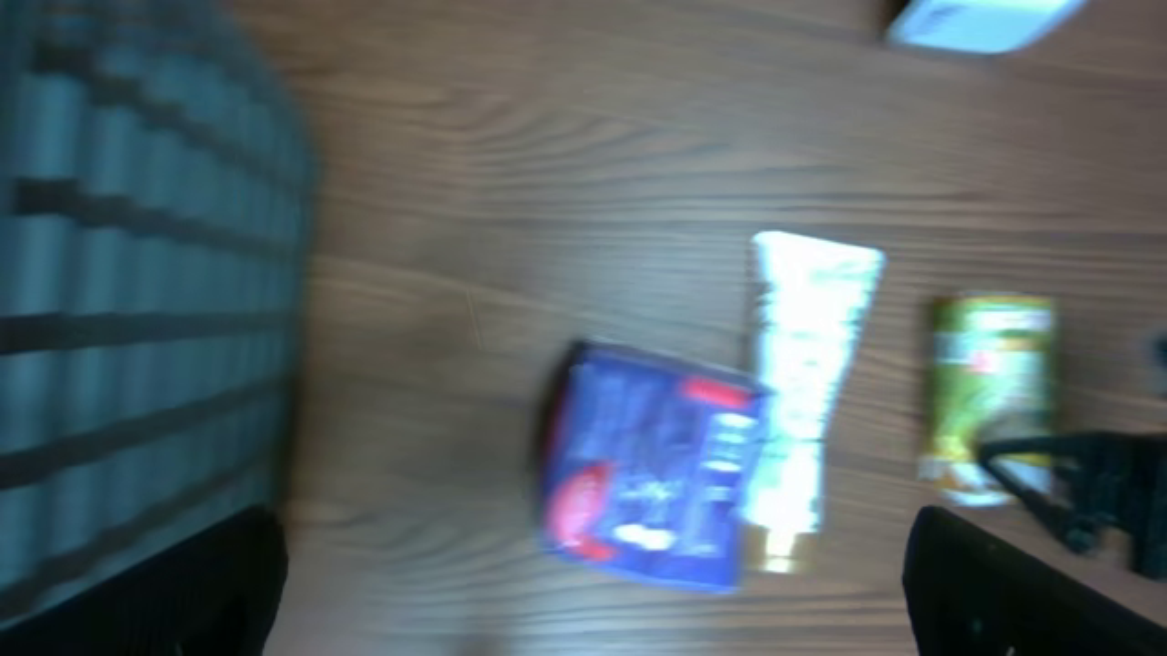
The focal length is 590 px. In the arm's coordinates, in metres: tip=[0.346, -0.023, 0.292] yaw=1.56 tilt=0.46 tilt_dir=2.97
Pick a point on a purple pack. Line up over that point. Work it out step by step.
Purple pack: pixel (653, 445)
Spot straight below the gripper: (550, 380)
Offset right in the image ≈ 0.059 m
Offset up in the image ≈ -0.032 m
Image right, in the arm's axes = (cos(yaw), sin(yaw)) = (cos(1.56), sin(1.56)) = (0.011, 1.000)
Image up, in the arm's axes = (-sin(yaw), cos(yaw)) = (-1.000, 0.011)
Move = offset right · image right + offset up · image up = 0.059 · (0.011, 1.000) + (-0.032) · (-1.000, 0.011) = (0.033, 0.059) m
Target = tip + move = (0.346, -0.023) + (0.033, 0.059) = (0.379, 0.036) m
Distance to move = √(0.033² + 0.059²) = 0.068 m
Already lined up (within 0.02 m)? 0.068 ≥ 0.02, so no
